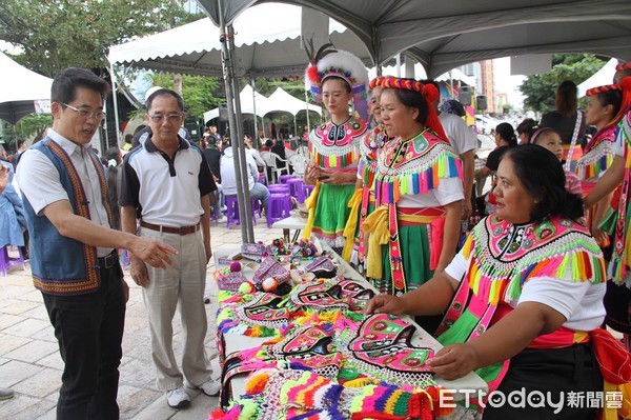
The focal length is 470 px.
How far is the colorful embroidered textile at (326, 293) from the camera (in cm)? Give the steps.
Edge pixels: (289, 292), (375, 294)
Physical span ≈ 36.7 cm
Apparent span = √((375 - 289)² + (294 - 292)²) = 86 px
Distance = focal length × physical span / apparent span = 470 × 36.7 / 86 = 200.6 cm
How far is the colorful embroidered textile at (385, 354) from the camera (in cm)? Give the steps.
Edge pixels: (347, 346), (433, 377)
Physical span ≈ 29.1 cm
Apparent span = √((433 - 347)² + (377 - 346)²) = 91 px
Distance = focal length × physical span / apparent span = 470 × 29.1 / 91 = 150.3 cm
